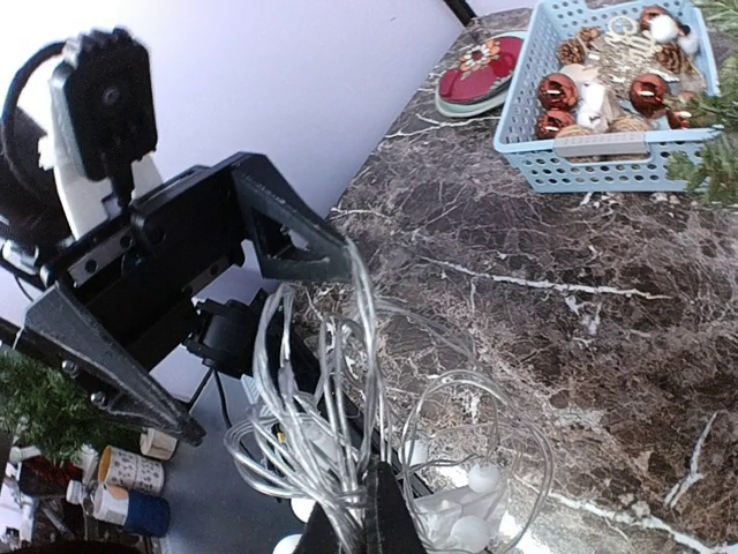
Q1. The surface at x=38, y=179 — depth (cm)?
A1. Maybe 15.7 centimetres.

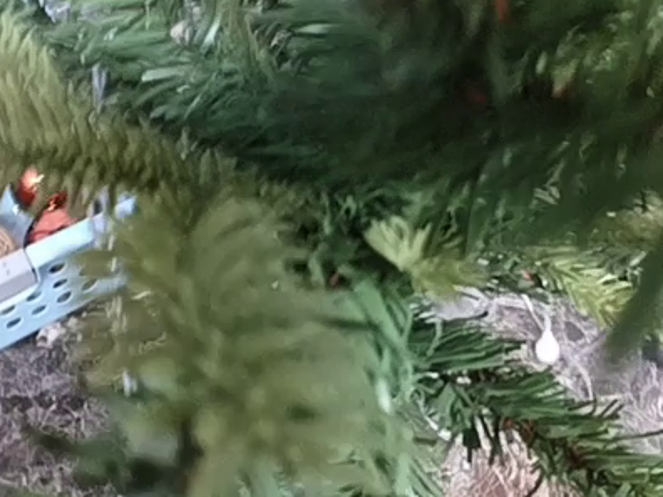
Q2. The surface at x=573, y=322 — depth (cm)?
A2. Maybe 37.6 centimetres.

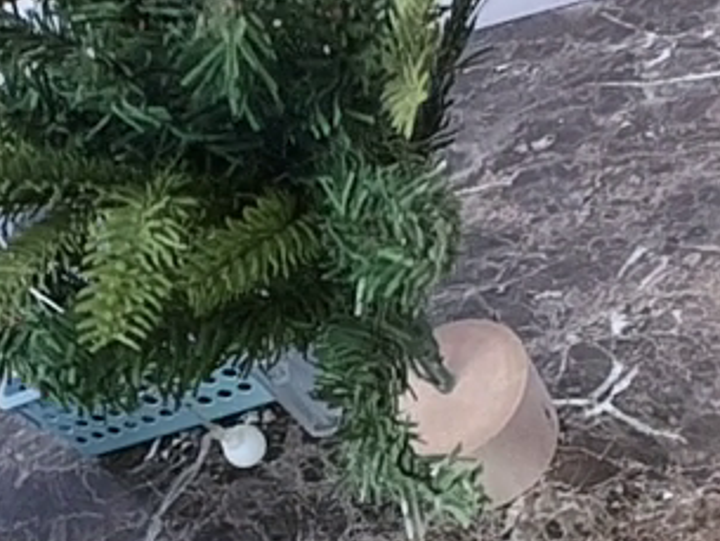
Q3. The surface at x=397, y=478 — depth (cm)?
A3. Maybe 19.0 centimetres.

